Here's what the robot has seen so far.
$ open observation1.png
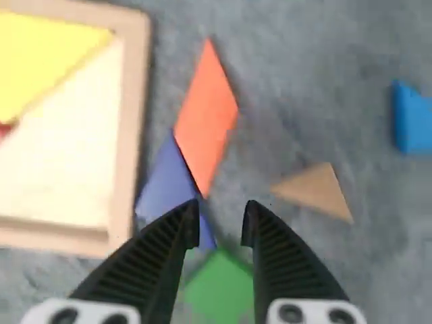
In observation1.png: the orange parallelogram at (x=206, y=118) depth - 153 mm.
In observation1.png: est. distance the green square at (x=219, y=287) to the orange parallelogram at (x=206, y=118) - 96 mm.
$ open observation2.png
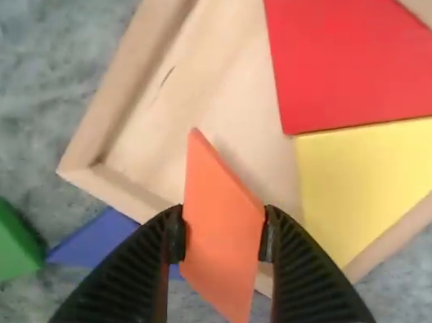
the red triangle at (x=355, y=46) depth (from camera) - 114 mm.
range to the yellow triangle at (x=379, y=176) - 136 mm.
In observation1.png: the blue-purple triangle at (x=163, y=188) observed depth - 162 mm.
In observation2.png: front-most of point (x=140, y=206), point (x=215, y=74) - Point (x=215, y=74).
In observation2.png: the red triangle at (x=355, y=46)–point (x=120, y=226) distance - 114 mm.
